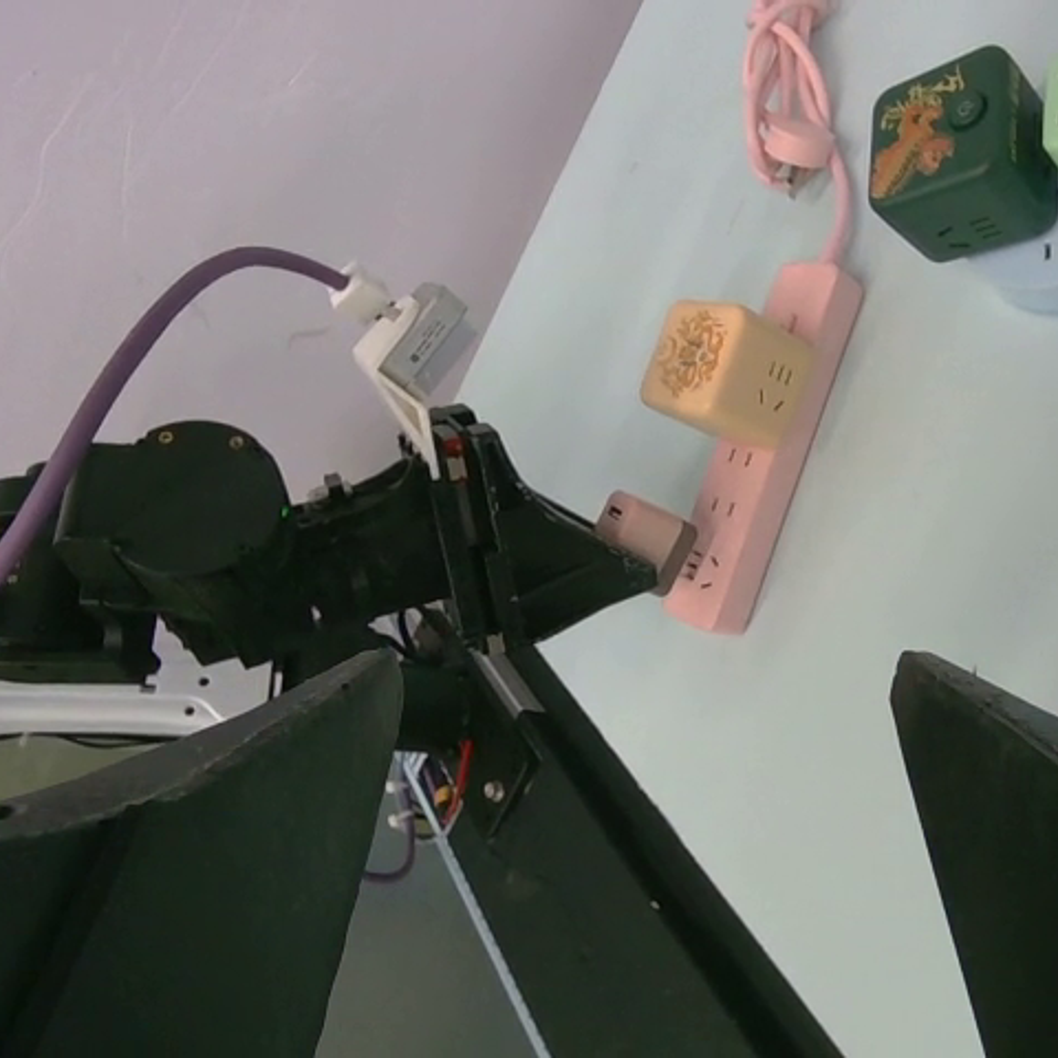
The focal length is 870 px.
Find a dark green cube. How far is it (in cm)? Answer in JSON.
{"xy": [962, 166], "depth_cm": 32.7}
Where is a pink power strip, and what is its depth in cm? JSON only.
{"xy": [814, 298], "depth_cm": 44.9}
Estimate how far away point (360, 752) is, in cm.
12.7
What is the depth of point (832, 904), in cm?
39.3
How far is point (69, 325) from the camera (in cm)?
66.9
